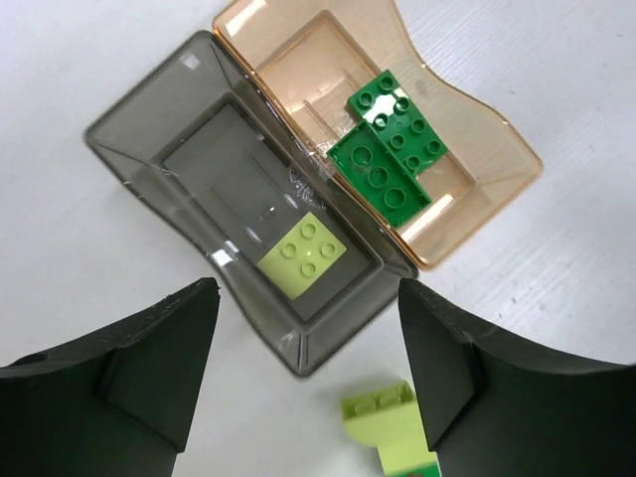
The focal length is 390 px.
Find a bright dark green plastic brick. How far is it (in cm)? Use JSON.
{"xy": [361, 154], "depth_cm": 23.7}
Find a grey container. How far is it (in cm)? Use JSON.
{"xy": [195, 141], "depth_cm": 24.8}
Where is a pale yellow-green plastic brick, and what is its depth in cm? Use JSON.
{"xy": [310, 248], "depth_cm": 23.1}
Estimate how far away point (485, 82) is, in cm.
25.3
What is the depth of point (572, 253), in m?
0.257
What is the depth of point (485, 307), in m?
0.257
